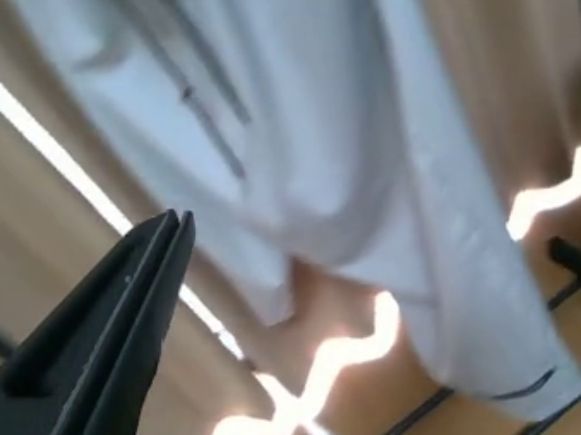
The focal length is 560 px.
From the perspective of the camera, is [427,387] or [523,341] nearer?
[523,341]

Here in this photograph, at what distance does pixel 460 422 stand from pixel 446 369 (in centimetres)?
38.7

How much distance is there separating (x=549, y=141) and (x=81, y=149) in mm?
867

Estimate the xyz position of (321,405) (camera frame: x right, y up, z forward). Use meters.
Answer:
(0.060, -0.363, 1.068)

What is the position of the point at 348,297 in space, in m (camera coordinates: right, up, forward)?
(0.110, -0.149, 1.044)

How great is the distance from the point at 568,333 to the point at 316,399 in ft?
1.597

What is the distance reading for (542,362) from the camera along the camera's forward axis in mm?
531

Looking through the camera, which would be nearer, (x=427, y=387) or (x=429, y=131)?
(x=429, y=131)

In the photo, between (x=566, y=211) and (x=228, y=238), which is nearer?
(x=228, y=238)

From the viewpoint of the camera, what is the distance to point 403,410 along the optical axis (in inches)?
38.33

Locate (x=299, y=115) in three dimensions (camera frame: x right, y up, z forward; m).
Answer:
(0.007, 0.076, 0.424)

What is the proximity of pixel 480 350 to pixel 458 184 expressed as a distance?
0.205 meters

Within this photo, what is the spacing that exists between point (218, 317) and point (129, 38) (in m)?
0.552

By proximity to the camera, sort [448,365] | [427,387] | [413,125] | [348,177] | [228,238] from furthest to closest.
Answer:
[427,387] > [228,238] > [448,365] > [348,177] > [413,125]

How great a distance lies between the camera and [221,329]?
0.952 m

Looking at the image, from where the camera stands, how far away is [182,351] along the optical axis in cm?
96.6

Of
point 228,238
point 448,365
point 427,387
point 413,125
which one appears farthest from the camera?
point 427,387

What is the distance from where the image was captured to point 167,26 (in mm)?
450

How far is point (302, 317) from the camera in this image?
1.037 metres

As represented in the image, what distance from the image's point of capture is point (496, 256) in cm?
44.2

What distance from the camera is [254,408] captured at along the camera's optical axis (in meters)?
1.065

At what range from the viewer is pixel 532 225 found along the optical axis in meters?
1.135

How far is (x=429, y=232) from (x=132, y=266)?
32.8 centimetres
